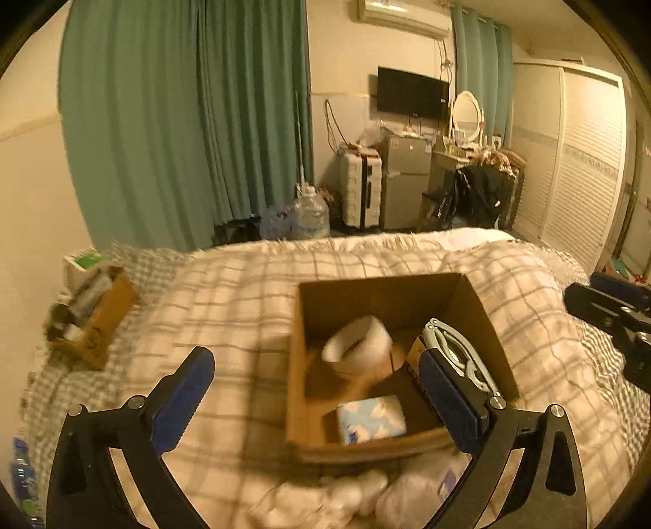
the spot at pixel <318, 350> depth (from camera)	334 millimetres
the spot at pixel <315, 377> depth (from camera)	306 millimetres
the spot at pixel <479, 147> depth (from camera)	1778 millimetres
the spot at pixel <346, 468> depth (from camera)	211 millimetres
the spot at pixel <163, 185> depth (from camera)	1139 millimetres
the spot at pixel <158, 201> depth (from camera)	1087 millimetres
